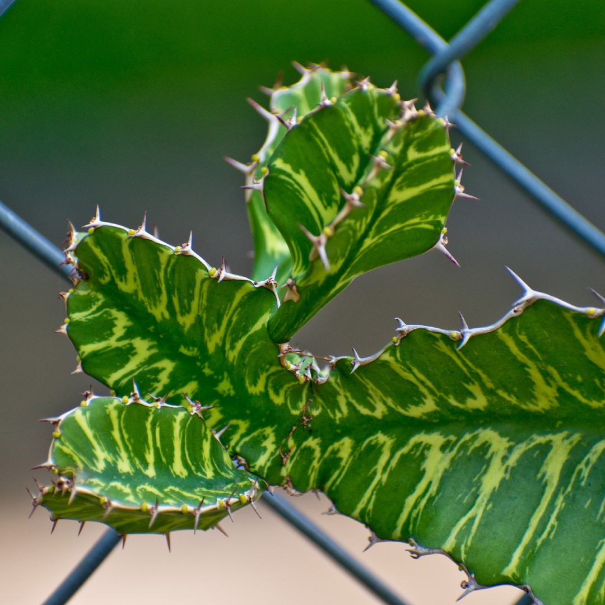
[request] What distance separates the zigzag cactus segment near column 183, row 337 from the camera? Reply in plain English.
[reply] The distance from the camera to the zigzag cactus segment near column 183, row 337 is 0.234 meters.
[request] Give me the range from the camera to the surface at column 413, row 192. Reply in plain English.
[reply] The surface at column 413, row 192 has a depth from the camera of 0.206 meters.
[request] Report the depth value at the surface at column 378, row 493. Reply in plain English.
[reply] Looking through the camera, the surface at column 378, row 493 is about 0.224 meters away.
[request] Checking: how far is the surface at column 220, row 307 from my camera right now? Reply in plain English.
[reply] The picture puts the surface at column 220, row 307 at a depth of 0.229 meters.
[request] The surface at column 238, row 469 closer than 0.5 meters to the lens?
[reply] yes
